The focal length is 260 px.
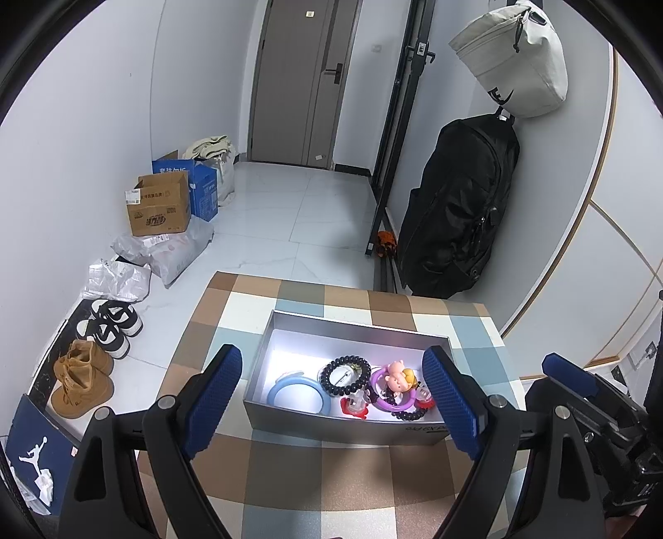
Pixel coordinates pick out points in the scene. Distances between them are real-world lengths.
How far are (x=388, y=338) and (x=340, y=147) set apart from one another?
7.468 feet

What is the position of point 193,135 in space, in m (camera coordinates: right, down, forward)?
(-0.842, -0.903, 1.214)

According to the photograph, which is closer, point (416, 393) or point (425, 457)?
point (425, 457)

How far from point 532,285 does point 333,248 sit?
3.049 feet

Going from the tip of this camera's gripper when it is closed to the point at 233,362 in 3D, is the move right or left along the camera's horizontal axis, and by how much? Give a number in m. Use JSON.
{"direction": "left", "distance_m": 0.040}

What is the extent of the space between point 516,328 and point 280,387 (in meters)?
0.49

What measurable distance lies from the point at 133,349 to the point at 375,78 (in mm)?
2446

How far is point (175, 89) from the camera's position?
834 millimetres

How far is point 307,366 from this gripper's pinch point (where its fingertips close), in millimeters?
134

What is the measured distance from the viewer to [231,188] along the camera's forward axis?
1.43 meters

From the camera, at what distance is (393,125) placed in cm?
165.6

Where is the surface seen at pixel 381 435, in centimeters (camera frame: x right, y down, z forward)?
(4.1, 12.2, 17.5)

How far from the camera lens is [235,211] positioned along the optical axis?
1.34 meters

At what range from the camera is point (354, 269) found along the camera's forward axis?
1096mm

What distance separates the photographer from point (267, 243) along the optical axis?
1.15 metres

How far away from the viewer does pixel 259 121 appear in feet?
6.34

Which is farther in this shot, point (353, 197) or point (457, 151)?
point (353, 197)

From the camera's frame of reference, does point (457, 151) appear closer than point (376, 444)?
No

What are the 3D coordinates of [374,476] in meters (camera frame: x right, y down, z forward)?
(0.037, 0.165, 0.170)

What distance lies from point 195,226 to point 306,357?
96.3cm

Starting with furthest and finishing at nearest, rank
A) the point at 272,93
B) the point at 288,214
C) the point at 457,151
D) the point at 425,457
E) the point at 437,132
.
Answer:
the point at 272,93
the point at 288,214
the point at 437,132
the point at 457,151
the point at 425,457

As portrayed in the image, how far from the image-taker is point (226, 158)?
1.21 meters

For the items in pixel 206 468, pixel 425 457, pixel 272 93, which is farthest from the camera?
pixel 272 93

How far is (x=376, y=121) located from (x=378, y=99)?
21.1cm

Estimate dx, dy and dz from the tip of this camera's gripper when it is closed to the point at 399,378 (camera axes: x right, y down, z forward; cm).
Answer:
(6.4, 5.4, 8.9)

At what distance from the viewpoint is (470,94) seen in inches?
21.42

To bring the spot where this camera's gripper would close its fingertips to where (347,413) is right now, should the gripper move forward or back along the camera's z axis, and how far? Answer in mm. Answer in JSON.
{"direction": "forward", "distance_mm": 84}
